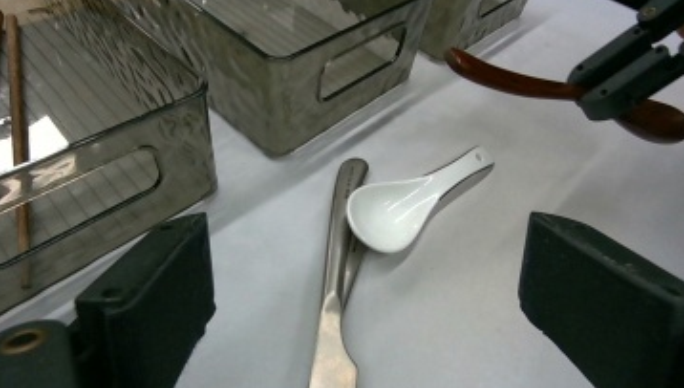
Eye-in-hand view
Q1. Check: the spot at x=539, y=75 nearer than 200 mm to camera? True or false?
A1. false

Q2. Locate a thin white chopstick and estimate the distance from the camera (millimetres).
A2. The camera can't see the thin white chopstick from here.

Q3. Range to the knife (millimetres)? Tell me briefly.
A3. 191 mm, roughly.

